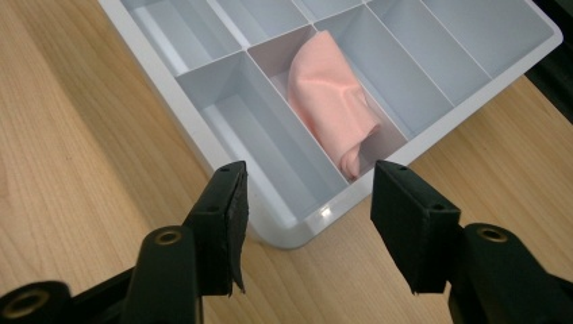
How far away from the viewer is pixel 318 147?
0.184 m

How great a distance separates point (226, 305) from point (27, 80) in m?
0.209

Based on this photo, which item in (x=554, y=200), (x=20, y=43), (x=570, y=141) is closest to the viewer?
(x=20, y=43)

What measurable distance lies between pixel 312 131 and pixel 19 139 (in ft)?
0.635

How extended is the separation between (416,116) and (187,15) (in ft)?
0.705

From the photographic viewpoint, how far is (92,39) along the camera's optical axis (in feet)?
0.750

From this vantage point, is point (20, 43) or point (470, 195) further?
point (470, 195)

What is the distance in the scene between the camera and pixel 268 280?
0.646 ft

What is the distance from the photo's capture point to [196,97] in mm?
208

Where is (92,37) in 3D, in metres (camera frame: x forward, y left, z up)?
(0.229, 0.152, 0.099)

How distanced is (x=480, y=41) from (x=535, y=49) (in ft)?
0.215

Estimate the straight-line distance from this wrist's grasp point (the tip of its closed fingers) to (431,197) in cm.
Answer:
4.8

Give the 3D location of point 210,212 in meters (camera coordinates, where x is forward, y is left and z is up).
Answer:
(0.068, 0.018, -0.012)

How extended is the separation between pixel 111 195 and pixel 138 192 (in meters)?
0.016

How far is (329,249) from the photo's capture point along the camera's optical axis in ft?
0.703

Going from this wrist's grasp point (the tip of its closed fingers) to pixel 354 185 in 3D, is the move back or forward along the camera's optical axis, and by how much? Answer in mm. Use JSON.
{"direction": "forward", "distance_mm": 32}

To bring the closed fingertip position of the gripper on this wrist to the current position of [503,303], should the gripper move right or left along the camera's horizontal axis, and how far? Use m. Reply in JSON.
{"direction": "right", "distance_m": 0.027}

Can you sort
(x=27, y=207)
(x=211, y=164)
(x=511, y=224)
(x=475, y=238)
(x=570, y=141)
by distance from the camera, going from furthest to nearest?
(x=570, y=141) > (x=511, y=224) > (x=27, y=207) > (x=211, y=164) > (x=475, y=238)

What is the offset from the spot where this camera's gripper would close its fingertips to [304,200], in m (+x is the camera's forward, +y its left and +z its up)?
(0.108, -0.006, -0.020)

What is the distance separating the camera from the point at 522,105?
1.047 ft

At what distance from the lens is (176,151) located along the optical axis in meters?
0.213

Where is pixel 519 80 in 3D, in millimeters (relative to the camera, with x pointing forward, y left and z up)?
(334, -269, 95)

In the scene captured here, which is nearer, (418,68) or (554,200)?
(418,68)

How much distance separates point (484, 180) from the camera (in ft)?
0.888

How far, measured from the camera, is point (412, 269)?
0.074 meters

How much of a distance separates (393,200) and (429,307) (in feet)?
0.592
